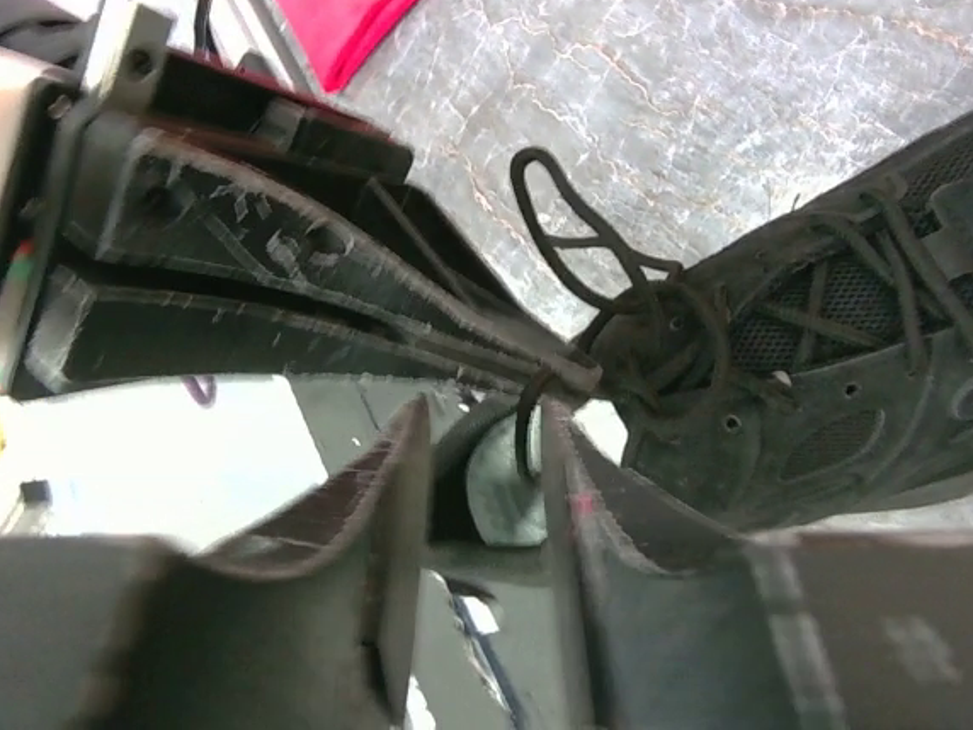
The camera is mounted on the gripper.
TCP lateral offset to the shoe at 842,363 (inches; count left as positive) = -3
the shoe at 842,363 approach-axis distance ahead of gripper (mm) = 17
